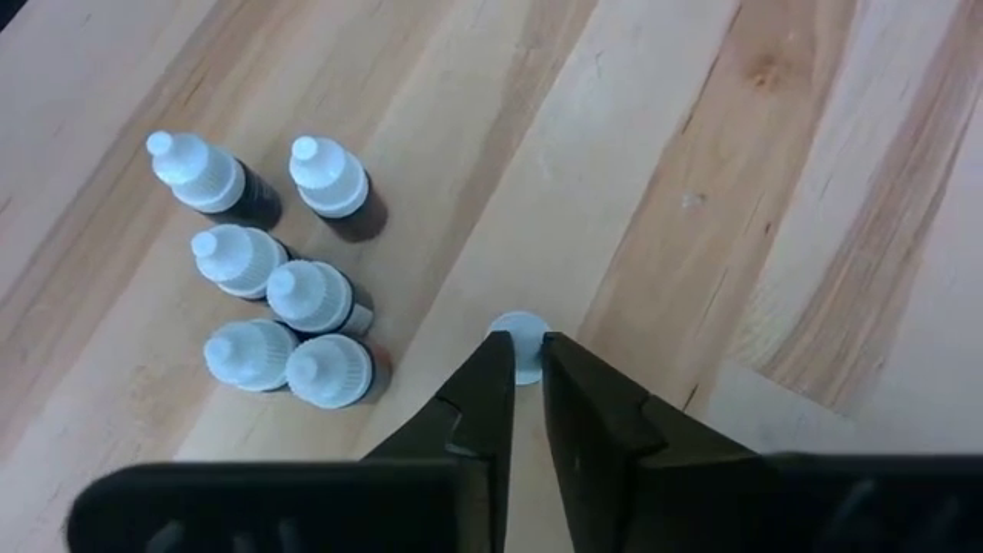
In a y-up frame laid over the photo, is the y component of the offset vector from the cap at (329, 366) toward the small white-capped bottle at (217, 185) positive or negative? Positive
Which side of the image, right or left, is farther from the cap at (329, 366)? Right
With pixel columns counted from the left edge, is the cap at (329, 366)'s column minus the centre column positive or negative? Negative
